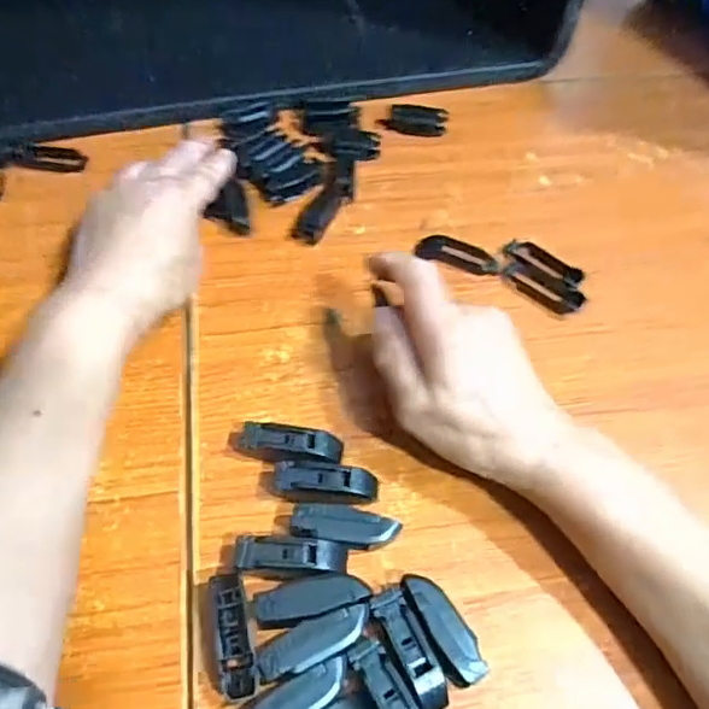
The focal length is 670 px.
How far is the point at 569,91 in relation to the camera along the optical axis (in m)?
0.569

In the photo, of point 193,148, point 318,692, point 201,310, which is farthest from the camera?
point 193,148

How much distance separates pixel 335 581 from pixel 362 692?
49 mm

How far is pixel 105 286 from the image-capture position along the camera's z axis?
35.2cm

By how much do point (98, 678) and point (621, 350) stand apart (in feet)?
1.207

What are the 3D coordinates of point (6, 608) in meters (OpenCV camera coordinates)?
(-0.128, 0.093, 0.248)

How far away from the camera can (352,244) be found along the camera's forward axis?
18.29 inches

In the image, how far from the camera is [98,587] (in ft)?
1.080

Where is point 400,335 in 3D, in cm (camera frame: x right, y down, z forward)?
(2.4, -1.0, 35.3)

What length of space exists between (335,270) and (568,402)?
171mm

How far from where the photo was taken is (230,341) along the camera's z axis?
412mm

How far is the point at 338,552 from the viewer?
33.4 cm

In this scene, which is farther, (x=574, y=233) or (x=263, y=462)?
(x=574, y=233)

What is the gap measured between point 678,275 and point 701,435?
4.96 inches

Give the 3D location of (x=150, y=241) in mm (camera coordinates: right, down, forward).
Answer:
(-115, -63, 377)

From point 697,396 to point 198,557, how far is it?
0.323 metres

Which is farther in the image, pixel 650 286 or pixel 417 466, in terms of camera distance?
pixel 650 286

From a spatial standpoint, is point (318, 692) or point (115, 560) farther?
point (115, 560)

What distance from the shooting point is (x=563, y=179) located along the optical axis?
51.8 cm

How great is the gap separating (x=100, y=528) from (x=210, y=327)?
5.29 inches

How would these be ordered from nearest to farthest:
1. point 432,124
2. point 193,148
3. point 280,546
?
point 280,546, point 193,148, point 432,124

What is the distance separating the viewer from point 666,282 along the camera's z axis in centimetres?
48.0

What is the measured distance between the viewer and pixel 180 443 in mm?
377
